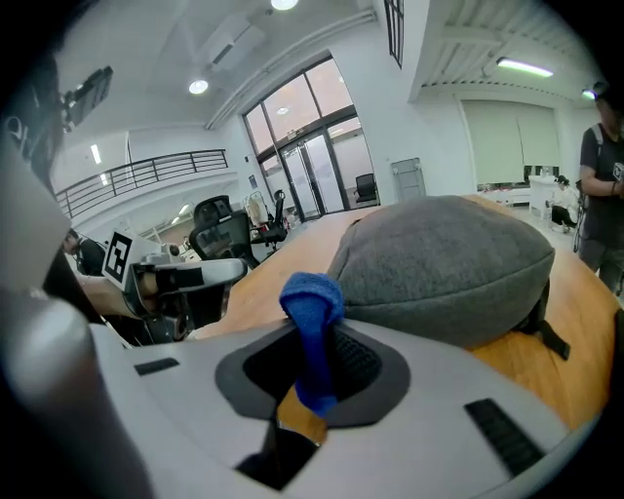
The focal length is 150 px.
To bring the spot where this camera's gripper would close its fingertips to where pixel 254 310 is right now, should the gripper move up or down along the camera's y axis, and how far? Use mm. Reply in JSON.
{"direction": "down", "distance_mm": 112}

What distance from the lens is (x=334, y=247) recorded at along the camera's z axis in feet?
1.756

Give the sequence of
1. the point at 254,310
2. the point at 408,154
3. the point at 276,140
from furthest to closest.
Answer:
the point at 276,140
the point at 408,154
the point at 254,310

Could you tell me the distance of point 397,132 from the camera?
253.9 centimetres

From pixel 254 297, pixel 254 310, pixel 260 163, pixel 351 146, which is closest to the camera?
pixel 254 310

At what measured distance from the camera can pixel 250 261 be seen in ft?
3.790

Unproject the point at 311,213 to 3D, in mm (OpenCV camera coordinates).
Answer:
(-29, -1030, 4854)

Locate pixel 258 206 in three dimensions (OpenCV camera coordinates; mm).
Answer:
(-1962, -1418, 5143)

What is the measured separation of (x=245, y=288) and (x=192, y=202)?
6.982m

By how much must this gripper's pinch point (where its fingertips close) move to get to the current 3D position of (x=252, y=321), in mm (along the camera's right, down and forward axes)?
(-132, 123, 197)

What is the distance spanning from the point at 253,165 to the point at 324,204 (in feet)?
9.275

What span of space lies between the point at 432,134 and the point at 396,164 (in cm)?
110.2

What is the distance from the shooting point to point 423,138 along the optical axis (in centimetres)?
233.7

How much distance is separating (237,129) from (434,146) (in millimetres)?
5953

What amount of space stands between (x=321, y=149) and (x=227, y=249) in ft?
13.148

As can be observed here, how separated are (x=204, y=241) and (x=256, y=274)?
22.48 inches

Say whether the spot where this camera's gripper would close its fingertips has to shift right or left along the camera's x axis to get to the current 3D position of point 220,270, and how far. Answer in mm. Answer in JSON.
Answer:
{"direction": "left", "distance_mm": 105}

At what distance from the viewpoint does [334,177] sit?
156.44 inches

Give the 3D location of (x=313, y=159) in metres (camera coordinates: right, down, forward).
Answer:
(0.032, -2.525, 4.002)

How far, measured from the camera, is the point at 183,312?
0.155 m

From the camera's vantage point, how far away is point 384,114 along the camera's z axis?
2.470 m

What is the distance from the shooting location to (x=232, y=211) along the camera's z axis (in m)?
1.063

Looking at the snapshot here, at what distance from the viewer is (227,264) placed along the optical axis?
16.6cm

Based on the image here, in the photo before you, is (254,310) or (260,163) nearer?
(254,310)

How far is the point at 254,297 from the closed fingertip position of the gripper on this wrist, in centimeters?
34.4

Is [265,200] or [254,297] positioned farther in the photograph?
[265,200]

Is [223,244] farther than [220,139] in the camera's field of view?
No
